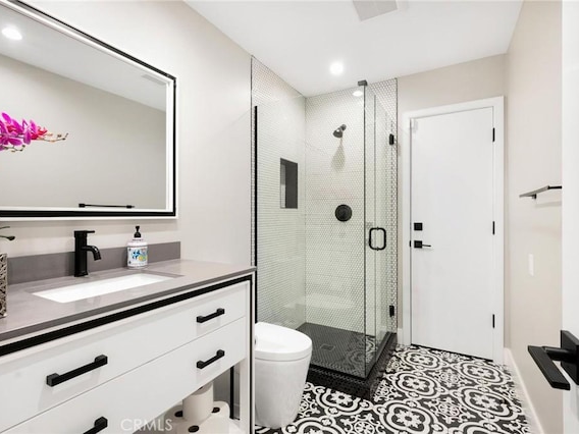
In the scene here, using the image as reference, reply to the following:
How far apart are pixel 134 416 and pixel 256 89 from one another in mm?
2305

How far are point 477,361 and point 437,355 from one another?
30 cm

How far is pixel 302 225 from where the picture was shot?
261cm

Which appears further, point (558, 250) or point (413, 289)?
point (413, 289)

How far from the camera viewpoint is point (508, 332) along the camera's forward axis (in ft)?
8.23

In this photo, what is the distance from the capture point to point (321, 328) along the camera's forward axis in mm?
2537

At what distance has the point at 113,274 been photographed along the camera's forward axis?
1376mm

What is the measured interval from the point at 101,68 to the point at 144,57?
272mm

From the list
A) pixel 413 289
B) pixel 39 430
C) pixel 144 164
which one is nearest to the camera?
pixel 39 430

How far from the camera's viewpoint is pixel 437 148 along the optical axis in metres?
2.77

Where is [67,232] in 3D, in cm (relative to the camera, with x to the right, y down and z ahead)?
(-94, 7, 132)

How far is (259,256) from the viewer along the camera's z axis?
8.11 feet

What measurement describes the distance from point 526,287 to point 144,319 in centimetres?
210

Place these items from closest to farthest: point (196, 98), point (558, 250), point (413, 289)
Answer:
1. point (558, 250)
2. point (196, 98)
3. point (413, 289)

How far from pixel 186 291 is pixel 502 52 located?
2953mm

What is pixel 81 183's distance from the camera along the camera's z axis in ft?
4.48

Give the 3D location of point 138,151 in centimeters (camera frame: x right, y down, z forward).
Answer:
(-79, -34, 161)

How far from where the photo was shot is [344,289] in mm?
2413

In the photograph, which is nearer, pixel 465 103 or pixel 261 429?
pixel 261 429

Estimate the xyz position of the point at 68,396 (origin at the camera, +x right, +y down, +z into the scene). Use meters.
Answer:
(-0.57, 0.47, 0.80)

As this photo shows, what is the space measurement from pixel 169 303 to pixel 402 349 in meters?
2.42

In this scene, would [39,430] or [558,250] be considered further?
[558,250]

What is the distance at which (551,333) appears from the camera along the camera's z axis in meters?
1.43
